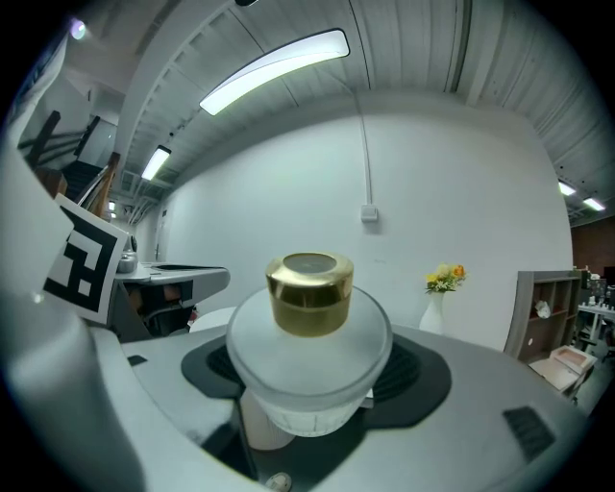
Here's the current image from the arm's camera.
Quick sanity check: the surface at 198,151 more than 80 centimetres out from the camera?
Yes.
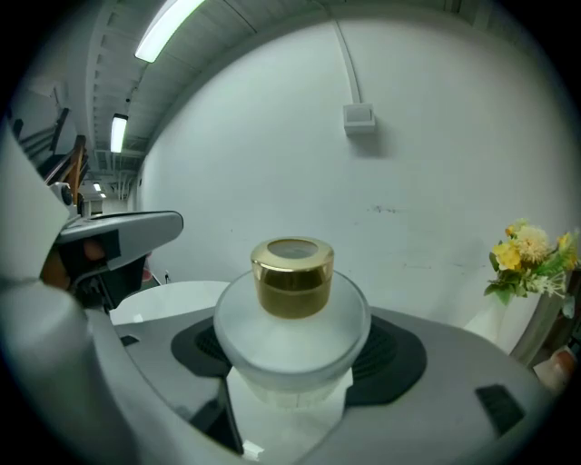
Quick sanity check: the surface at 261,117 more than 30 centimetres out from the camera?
Yes.
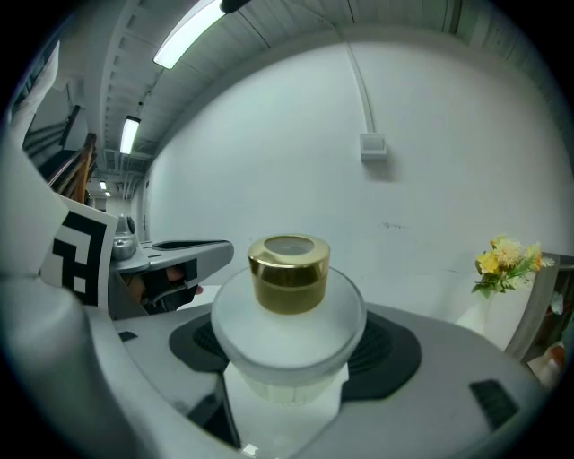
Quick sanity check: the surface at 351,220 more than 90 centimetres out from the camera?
No.
